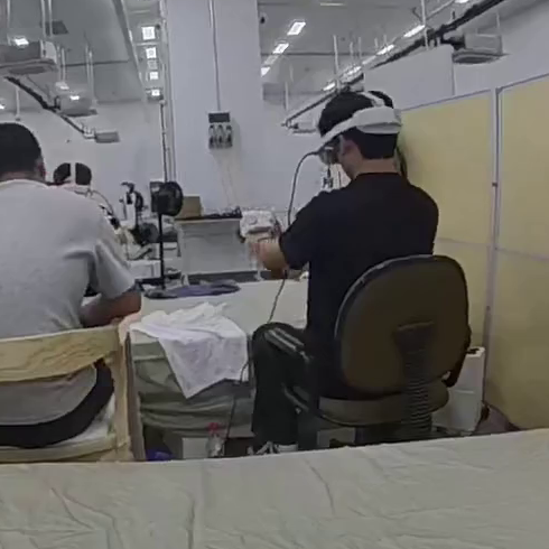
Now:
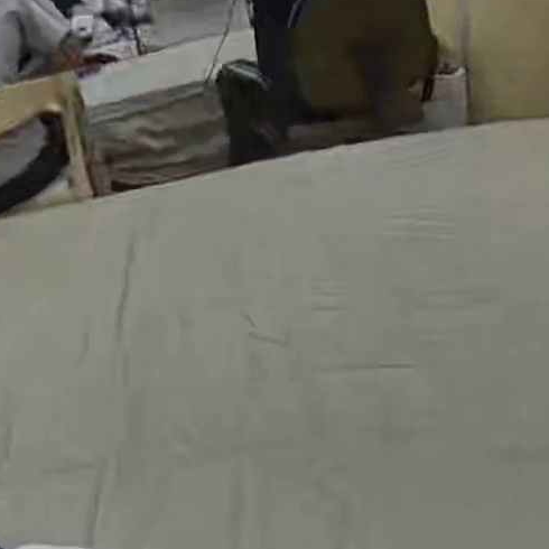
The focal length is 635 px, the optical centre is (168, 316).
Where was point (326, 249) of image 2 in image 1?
out of view
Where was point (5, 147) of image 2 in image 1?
[59, 388]
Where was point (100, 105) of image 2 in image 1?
[140, 346]
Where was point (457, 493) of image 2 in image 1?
out of view
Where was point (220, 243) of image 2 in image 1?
[277, 544]
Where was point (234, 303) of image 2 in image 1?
out of view
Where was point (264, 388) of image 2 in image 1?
out of view
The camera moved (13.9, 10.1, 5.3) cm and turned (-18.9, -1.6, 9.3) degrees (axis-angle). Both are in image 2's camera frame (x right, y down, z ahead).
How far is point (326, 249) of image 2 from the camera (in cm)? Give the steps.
In image 1: out of view, so can't triangulate
Depth by eye ≈ 79.2 cm
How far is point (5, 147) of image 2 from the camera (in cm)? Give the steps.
In image 1: (59, 388)
Lens distortion: too large to triangulate
Depth by eye ≈ 132.9 cm
